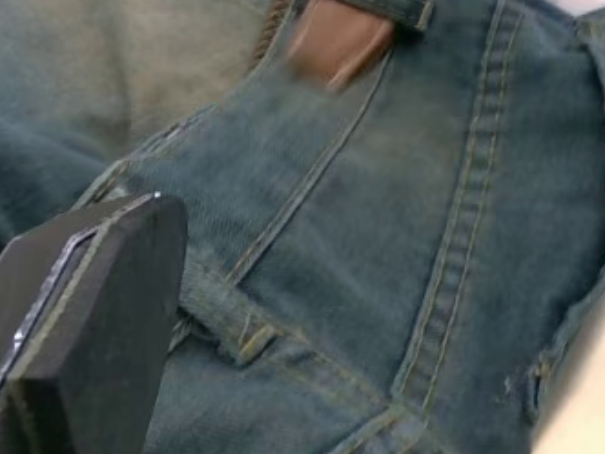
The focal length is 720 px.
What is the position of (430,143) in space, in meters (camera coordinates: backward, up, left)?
(-0.253, 0.030, -0.046)

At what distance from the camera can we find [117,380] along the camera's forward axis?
0.247 ft

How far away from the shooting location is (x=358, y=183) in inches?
9.34

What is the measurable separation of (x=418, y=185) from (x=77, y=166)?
0.361ft

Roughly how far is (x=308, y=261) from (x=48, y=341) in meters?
0.153

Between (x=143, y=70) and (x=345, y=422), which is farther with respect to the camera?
(x=143, y=70)

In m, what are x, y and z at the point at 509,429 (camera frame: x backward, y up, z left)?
(-0.193, -0.055, -0.056)

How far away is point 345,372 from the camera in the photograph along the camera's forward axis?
197 millimetres

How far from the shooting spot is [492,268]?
0.734 ft

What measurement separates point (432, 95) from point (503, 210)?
2.19 inches

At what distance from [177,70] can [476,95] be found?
0.112m

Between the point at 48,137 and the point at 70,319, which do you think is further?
the point at 48,137

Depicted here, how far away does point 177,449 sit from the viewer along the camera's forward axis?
179 millimetres

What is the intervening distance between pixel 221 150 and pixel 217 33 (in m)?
0.076

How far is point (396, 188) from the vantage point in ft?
0.787

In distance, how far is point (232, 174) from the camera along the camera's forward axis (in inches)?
9.02

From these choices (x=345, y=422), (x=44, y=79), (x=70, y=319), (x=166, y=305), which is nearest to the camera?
(x=70, y=319)

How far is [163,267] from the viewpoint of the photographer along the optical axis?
0.093 meters

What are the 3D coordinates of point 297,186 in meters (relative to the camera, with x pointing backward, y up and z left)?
(-0.230, 0.013, 0.001)

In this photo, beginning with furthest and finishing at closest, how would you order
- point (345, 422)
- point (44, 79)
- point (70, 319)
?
point (44, 79)
point (345, 422)
point (70, 319)

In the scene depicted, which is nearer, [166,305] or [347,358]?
[166,305]

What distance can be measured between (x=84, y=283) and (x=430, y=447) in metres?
0.137

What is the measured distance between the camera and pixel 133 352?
8.0cm
